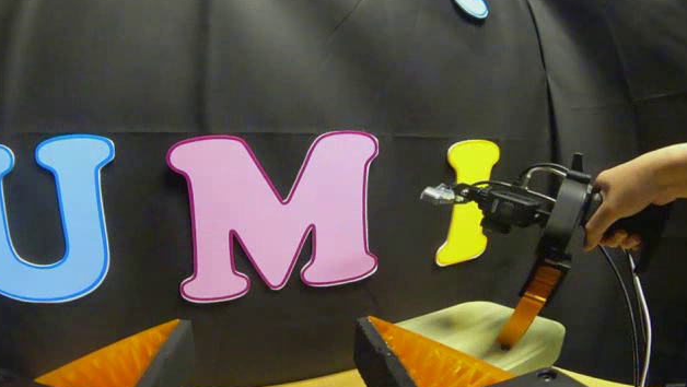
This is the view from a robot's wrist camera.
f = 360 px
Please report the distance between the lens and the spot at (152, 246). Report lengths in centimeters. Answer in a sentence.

The z-distance from the camera to the spot at (152, 246) is 46.9 cm.

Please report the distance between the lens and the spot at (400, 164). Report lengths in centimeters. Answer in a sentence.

The z-distance from the camera to the spot at (400, 164) is 63.8 cm.

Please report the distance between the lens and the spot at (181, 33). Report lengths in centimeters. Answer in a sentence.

The z-distance from the camera to the spot at (181, 33) is 44.5 cm.

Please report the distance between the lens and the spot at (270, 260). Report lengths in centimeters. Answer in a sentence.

The z-distance from the camera to the spot at (270, 260) is 54.7 cm.

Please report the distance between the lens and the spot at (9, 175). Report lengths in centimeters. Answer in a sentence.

The z-distance from the camera to the spot at (9, 175) is 34.9 cm.

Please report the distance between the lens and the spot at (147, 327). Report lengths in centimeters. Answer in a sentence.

The z-distance from the camera to the spot at (147, 327) is 48.5 cm.

